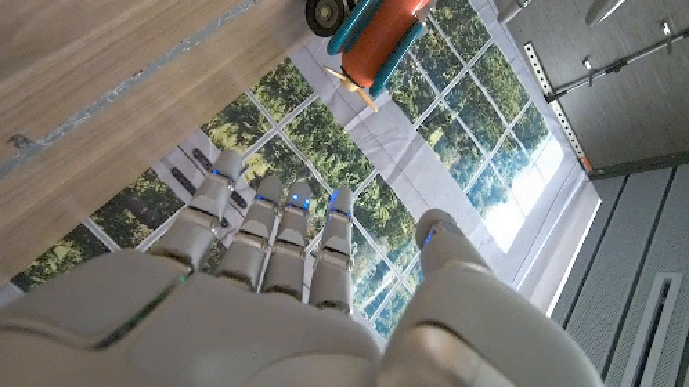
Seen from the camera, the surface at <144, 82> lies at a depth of 29 centimetres.
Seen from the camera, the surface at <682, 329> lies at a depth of 127 centimetres.
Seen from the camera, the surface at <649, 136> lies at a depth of 182 centimetres.
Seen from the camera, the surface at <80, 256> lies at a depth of 43 centimetres.
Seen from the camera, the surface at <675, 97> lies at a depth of 166 centimetres.
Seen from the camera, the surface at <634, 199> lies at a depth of 185 centimetres.
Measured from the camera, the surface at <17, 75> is 17 centimetres away.
